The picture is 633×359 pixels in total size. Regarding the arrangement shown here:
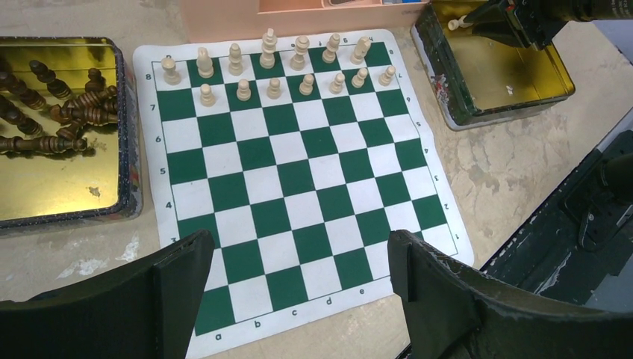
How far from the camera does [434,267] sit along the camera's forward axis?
99 mm

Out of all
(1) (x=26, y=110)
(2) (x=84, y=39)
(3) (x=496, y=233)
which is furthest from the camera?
(3) (x=496, y=233)

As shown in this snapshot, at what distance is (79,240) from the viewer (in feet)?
0.975

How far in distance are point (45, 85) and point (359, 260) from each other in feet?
1.223

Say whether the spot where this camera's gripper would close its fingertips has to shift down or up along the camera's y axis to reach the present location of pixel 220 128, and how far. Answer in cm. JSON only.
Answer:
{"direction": "up", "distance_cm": 8.5}

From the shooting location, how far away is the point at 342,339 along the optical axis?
32.4 centimetres

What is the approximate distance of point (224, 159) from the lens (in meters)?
0.347

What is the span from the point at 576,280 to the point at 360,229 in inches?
11.12

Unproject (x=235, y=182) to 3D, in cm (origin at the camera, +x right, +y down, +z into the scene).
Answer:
(-9.2, -0.1, 34.3)

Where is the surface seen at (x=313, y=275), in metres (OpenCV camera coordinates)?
(-0.008, 0.096, 0.334)

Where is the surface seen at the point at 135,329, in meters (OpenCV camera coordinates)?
(-0.049, 0.039, 0.085)

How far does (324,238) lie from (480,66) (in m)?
0.343

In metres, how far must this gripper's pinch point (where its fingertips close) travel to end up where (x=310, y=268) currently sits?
0.198

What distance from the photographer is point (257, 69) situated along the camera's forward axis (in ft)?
1.269

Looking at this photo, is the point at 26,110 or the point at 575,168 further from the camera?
the point at 575,168

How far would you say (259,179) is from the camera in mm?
349

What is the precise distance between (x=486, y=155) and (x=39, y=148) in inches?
19.66

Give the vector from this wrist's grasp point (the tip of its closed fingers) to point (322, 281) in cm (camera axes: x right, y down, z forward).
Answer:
(0.9, 7.8, 18.6)

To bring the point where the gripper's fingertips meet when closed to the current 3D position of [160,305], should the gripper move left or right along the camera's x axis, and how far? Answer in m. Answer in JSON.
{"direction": "left", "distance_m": 0.042}

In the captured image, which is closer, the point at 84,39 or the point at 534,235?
the point at 84,39

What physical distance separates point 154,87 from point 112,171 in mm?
103

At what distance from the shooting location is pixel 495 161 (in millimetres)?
427

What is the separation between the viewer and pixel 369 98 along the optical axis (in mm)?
409

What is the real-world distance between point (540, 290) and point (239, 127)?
401mm

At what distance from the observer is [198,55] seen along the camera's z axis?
37.5 centimetres

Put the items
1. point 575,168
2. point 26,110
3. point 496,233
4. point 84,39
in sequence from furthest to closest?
1. point 575,168
2. point 496,233
3. point 26,110
4. point 84,39

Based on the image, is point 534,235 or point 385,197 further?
point 534,235
